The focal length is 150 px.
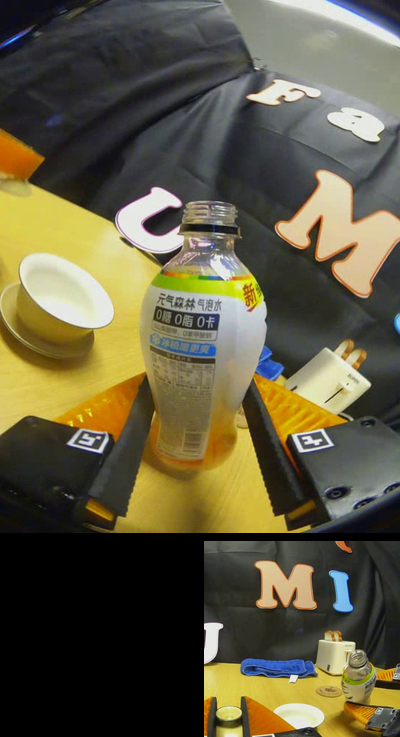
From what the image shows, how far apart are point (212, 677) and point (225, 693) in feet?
0.51

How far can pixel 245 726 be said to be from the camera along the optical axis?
0.09 metres

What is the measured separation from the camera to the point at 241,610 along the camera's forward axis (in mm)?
716

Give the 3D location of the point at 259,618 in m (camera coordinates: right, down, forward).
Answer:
(-0.230, -0.126, 0.748)

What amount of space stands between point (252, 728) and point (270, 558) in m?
0.92

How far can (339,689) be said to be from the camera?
1.493 ft

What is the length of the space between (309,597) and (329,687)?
57.4 centimetres

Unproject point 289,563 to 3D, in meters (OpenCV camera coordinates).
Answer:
(-0.028, -0.515, 0.784)

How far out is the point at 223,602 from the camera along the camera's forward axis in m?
0.69

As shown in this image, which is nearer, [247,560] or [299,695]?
[299,695]

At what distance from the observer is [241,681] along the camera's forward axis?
450 millimetres

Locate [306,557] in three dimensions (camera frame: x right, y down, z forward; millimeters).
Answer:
(99, -587, 831)

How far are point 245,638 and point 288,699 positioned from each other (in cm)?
50.8

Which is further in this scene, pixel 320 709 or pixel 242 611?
pixel 242 611

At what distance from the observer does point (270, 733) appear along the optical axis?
8.3 cm

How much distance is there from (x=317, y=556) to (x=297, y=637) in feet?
2.13

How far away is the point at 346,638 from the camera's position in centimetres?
91.3

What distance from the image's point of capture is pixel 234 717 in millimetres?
101

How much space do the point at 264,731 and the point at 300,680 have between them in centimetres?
47.9

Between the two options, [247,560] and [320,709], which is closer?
[320,709]

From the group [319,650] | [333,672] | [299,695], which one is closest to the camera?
[299,695]

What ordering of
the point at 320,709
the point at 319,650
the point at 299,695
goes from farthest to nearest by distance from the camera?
the point at 319,650, the point at 299,695, the point at 320,709

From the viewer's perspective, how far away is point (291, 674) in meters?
0.58
